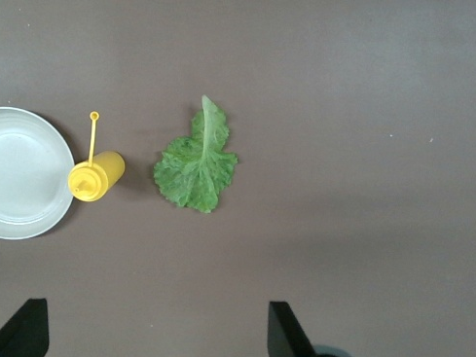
### Compared with the yellow squeeze bottle, is the leaf further right or left in the photo?
right

### Does a forward move of 0.16m take the gripper's fingertips past the leaf? True or false?
false

